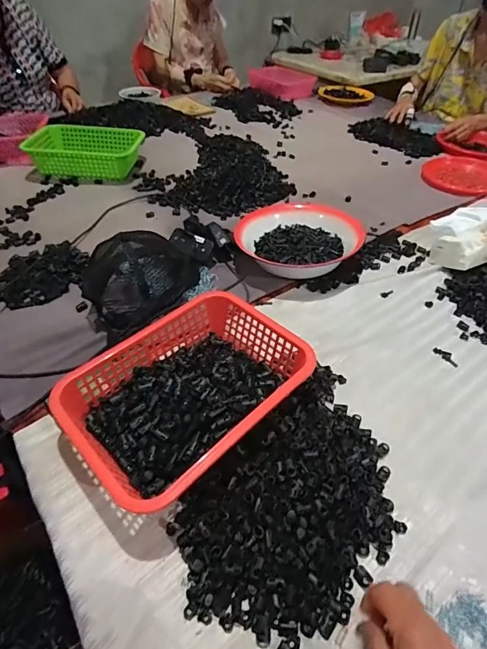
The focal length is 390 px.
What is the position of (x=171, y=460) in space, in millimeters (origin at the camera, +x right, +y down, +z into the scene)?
(-86, 162, 470)

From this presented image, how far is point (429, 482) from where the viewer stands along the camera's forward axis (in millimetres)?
493

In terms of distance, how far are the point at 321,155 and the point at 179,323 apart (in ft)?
3.05

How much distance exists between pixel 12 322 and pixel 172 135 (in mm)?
911

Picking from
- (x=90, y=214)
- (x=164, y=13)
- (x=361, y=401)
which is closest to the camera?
(x=361, y=401)

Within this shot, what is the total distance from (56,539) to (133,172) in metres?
0.93

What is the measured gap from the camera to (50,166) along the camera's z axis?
104.9cm

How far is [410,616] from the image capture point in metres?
0.32

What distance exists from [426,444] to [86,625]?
0.45 metres

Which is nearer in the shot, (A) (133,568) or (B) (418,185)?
(A) (133,568)

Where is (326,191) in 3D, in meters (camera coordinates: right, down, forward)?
(0.223, -0.356, 1.052)

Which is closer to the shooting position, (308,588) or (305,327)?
(308,588)

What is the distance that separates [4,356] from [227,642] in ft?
1.60

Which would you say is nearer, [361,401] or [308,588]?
[308,588]

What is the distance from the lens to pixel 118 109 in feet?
4.47

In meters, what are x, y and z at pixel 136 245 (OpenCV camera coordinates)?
(-0.203, -0.150, 0.743)

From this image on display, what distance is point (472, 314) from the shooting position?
70.7 cm

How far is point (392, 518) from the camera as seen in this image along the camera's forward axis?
45.7 centimetres

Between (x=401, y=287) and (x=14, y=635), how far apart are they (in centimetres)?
94.6

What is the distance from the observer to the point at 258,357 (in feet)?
1.97

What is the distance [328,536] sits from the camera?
0.42 meters

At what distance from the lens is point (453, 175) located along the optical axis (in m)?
1.14

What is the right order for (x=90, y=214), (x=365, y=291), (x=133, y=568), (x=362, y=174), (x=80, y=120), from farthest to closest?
(x=80, y=120)
(x=362, y=174)
(x=90, y=214)
(x=365, y=291)
(x=133, y=568)
